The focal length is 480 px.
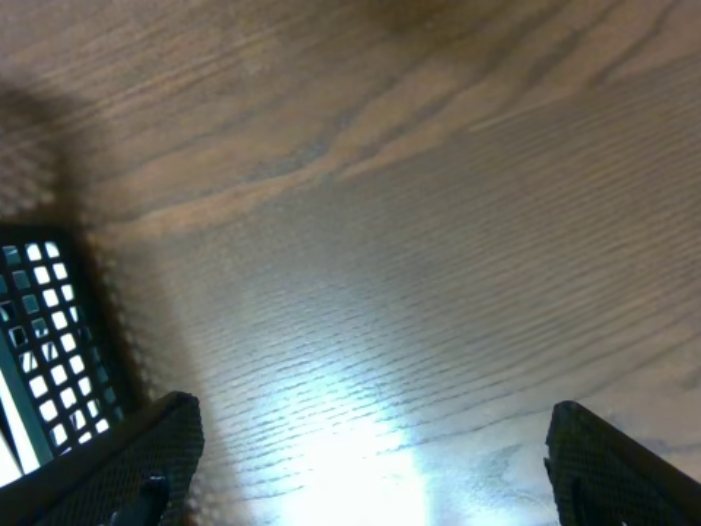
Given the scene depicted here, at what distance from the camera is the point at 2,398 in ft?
0.932

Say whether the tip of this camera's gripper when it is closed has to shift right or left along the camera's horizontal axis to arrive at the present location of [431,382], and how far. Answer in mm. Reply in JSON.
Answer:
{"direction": "right", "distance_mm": 43}

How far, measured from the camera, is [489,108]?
0.250m

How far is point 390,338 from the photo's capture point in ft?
0.894

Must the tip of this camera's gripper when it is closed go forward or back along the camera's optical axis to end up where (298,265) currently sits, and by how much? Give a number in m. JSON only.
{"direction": "forward", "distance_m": 0.176}

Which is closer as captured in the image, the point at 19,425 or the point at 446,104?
the point at 446,104

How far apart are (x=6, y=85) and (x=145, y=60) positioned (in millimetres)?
81

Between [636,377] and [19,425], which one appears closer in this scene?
[636,377]

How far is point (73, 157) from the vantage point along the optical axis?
274mm

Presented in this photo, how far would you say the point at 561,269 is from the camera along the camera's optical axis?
258mm

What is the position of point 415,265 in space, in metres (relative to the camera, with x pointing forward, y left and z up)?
(0.265, -0.037, -0.001)

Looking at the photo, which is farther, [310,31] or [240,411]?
[240,411]

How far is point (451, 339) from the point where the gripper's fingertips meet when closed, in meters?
0.183

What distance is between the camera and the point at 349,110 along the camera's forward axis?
0.842 feet

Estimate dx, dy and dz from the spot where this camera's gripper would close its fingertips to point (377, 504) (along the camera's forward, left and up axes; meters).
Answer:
(0.193, -0.013, -0.113)

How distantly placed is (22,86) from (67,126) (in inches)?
1.29

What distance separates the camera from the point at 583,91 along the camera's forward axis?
0.802ft

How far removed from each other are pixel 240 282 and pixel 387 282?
0.278 ft

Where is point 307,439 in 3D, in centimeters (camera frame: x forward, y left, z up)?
(28.6, 2.5, -10.6)

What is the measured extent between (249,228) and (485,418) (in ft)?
0.576

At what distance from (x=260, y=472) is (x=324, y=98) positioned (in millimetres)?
224

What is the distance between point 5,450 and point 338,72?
11.54 inches

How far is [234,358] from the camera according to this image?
0.283 metres

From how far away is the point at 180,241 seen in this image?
0.903ft

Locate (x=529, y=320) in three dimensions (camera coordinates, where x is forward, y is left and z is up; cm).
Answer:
(26.4, -10.2, -3.3)
